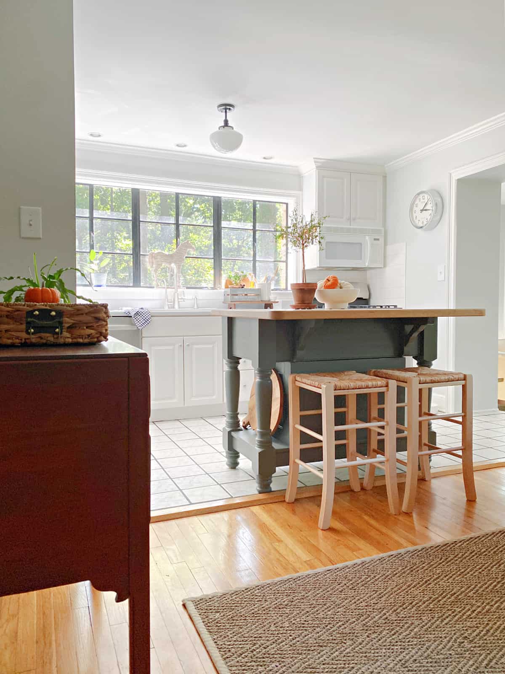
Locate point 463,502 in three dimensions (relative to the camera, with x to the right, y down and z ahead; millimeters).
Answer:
(1009, 790, 2443)

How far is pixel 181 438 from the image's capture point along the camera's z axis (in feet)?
12.1

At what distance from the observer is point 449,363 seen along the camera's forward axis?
177 inches

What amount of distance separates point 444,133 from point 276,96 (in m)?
1.67

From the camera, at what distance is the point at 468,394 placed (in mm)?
2436

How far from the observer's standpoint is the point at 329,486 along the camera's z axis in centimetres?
215

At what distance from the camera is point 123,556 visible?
3.45 ft

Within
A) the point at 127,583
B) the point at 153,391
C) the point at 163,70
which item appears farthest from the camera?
the point at 153,391

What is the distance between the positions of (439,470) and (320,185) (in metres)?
3.12

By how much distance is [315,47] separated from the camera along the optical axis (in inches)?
113

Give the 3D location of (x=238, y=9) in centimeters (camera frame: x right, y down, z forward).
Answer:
(-7, -162, 252)

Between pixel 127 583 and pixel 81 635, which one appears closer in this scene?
pixel 127 583

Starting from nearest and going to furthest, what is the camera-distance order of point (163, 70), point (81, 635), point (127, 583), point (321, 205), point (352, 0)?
point (127, 583) < point (81, 635) < point (352, 0) < point (163, 70) < point (321, 205)

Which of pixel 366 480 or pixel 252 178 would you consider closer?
pixel 366 480

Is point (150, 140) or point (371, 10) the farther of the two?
point (150, 140)

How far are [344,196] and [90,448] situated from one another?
15.2 ft

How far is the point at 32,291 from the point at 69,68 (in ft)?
3.67

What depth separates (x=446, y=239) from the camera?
14.8 feet

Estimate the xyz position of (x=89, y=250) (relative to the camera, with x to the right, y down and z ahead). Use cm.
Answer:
(-150, -79, 469)

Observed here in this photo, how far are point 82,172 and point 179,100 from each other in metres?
1.38

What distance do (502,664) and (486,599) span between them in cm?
32

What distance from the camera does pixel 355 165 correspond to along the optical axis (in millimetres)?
5168

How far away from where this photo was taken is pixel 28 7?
6.01 feet
